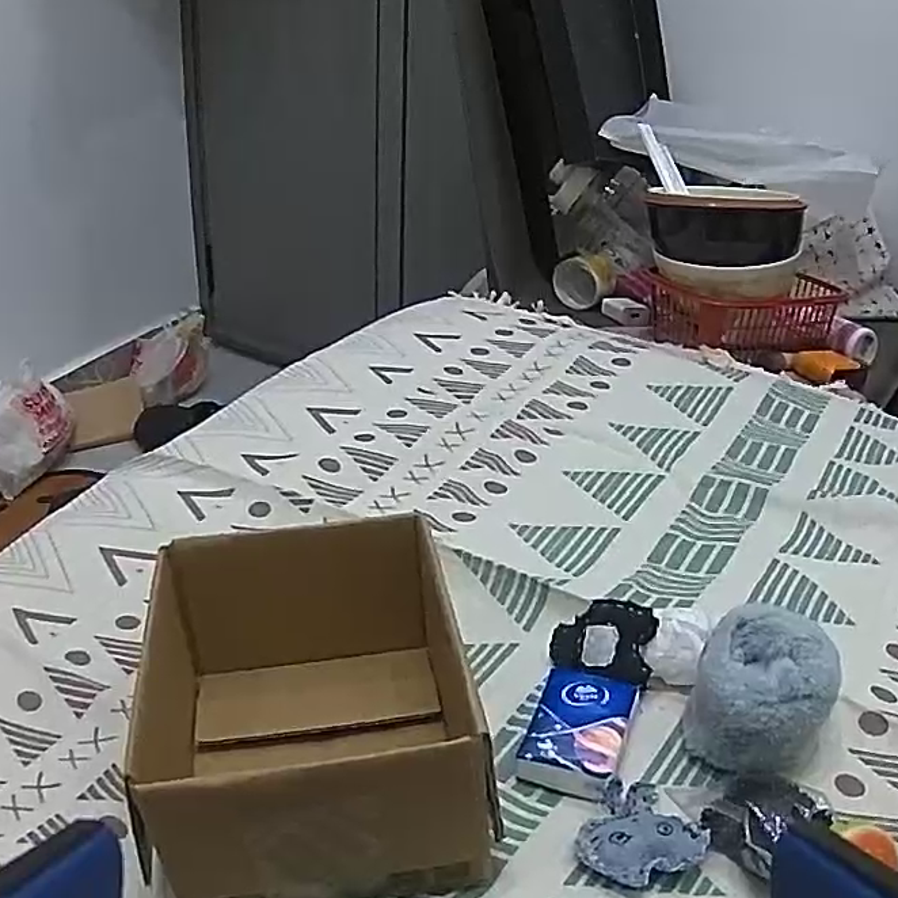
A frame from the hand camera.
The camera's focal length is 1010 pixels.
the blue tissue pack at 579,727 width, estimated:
4.9 cm
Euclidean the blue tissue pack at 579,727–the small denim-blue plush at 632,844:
8.1 cm
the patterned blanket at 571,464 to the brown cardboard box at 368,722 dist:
31.3 cm
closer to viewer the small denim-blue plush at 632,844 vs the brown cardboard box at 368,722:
the small denim-blue plush
